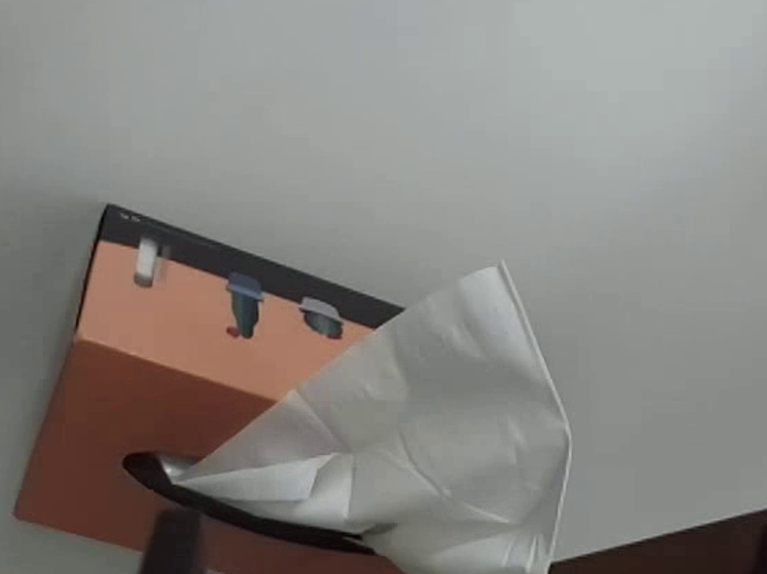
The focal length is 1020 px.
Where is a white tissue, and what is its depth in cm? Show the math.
Pixel: (406, 452)
Endpoints: (387, 556), (512, 285)
Span in pixels = sqrt((512 - 387)**2 + (556 - 285)**2) = 298 px
Physical span ~ 13.3 cm
Depth = focal length * physical span / span in pixels = 1020 * 13.3 / 298 = 45.5 cm
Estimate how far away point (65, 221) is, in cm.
52.6
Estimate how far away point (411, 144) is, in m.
0.505
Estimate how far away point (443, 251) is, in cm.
54.3
